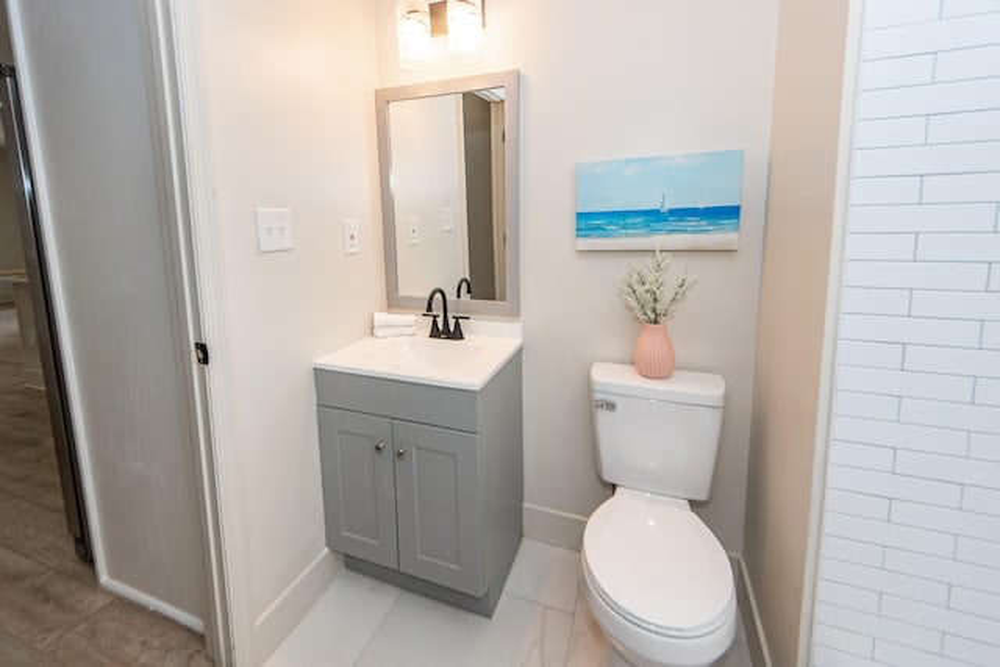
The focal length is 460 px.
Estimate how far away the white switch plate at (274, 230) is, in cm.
135.2
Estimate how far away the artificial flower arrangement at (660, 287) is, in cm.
152.5
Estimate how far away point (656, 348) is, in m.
1.48
